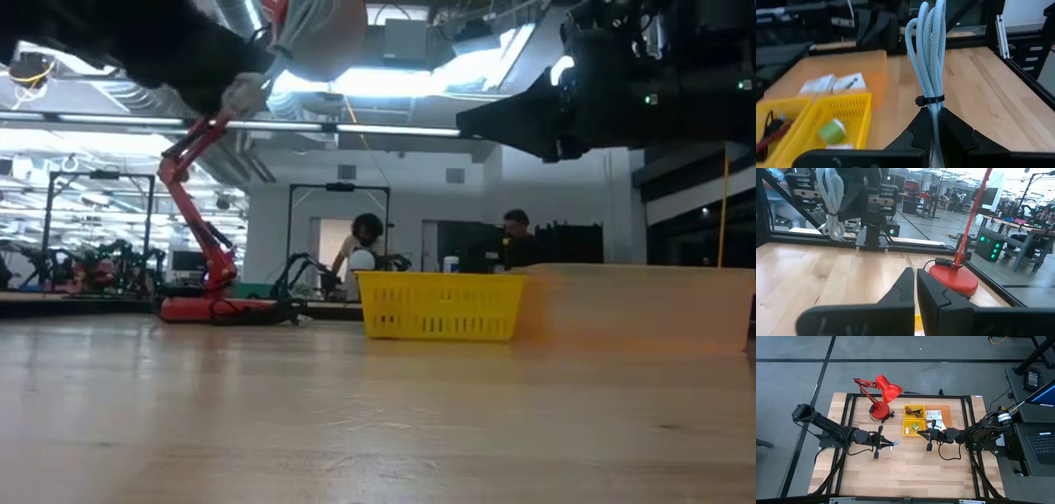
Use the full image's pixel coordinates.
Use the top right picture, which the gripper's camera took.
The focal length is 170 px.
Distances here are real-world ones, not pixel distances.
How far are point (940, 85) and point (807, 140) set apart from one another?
11.38 inches

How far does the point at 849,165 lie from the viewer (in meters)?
0.036

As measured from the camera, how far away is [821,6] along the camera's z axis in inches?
33.87

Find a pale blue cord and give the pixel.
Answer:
(927, 47)

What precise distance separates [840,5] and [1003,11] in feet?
1.721

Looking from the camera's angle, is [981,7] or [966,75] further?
[981,7]

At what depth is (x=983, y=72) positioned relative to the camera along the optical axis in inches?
18.37

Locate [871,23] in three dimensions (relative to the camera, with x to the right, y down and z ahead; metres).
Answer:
(-0.050, -0.088, 0.246)

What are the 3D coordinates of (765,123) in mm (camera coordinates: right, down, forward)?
(-266, 75, 330)

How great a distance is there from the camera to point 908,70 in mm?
514

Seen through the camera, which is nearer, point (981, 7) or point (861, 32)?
point (861, 32)

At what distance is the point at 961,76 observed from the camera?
0.460 meters

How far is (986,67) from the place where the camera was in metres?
0.486

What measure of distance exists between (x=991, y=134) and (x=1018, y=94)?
0.485 feet

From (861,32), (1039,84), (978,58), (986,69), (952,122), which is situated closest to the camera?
(952,122)

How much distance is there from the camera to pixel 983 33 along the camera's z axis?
2.090ft

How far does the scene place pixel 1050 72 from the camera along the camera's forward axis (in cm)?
171.6

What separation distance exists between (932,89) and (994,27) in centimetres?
58.6
